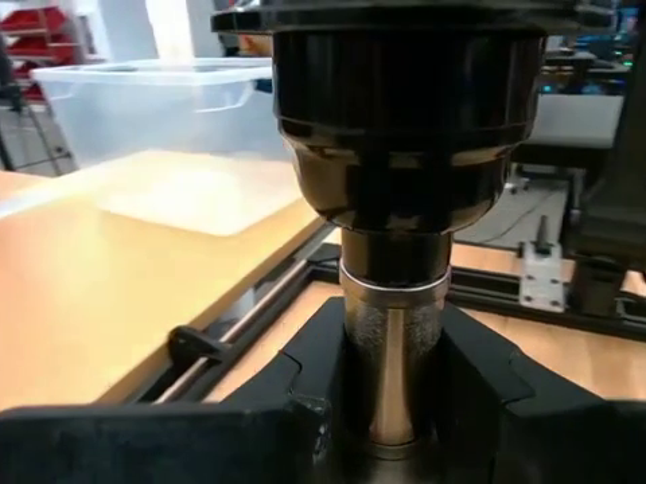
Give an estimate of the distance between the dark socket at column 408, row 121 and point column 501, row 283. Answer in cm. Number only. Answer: 54.5
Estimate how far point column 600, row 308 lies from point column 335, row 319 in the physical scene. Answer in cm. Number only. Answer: 50.2
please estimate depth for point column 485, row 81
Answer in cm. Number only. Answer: 6.1
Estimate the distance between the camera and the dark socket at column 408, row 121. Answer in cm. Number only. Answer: 6.2
